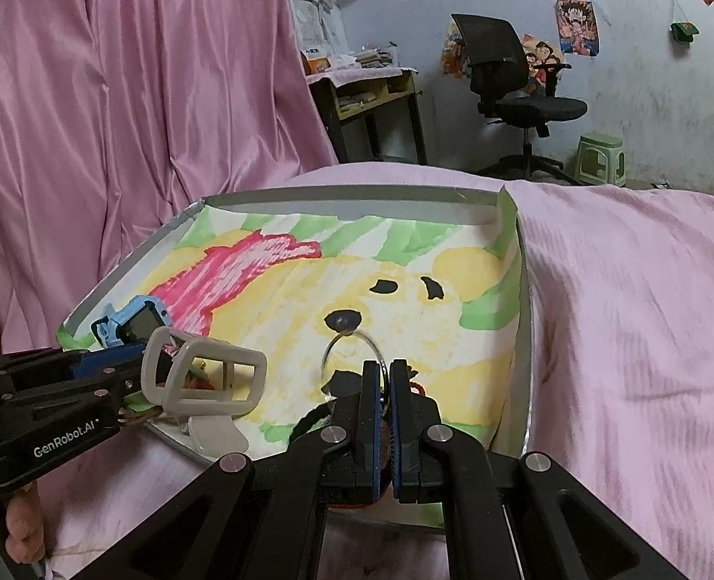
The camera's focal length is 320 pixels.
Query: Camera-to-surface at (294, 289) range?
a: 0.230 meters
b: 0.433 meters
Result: a
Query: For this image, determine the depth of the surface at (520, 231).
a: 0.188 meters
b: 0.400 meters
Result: a
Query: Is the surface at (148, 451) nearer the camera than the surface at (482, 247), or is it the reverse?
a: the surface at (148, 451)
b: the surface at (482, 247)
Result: a
